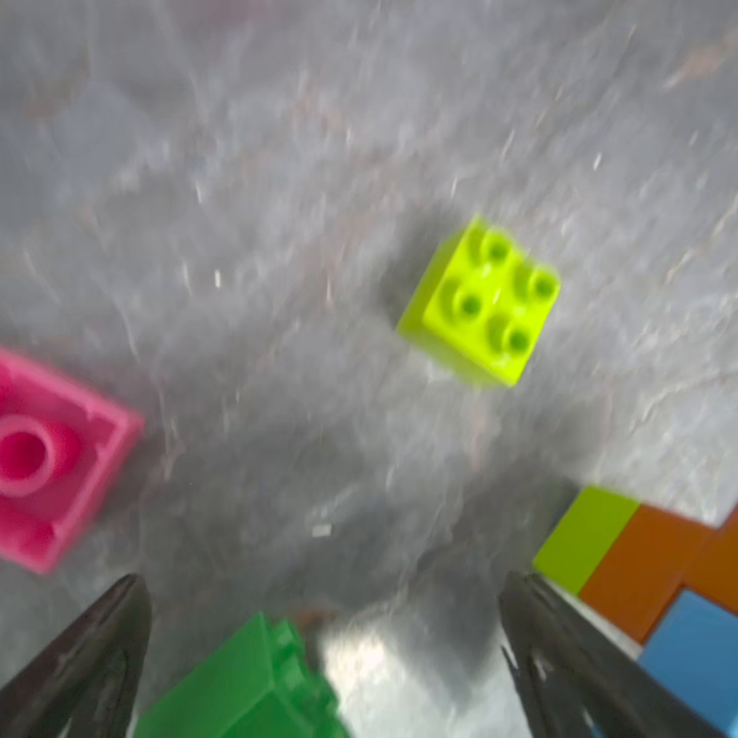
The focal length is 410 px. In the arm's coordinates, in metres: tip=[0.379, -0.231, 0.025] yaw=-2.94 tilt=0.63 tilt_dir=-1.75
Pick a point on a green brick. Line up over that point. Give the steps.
Green brick: pixel (247, 684)
Spot straight below the gripper: (304, 573)
Offset right in the image ≈ -0.018 m
Offset up in the image ≈ -0.012 m
Image right, in the arm's axes = (cos(yaw), sin(yaw)) = (cos(-2.94), sin(-2.94)) = (-0.980, -0.200)
Image up, in the arm's axes = (-sin(yaw), cos(yaw)) = (0.200, -0.980)
Move = offset right × image right + offset up × image up = -0.018 × (-0.980, -0.200) + (-0.012) × (0.200, -0.980) = (0.015, 0.015) m
New position = tip + move = (0.379, -0.231) + (0.015, 0.015) = (0.394, -0.216) m
Distance to move = √(0.015² + 0.015²) = 0.021 m
Lined up to begin with (within 0.02 m)? 0.021 ≥ 0.02, so no
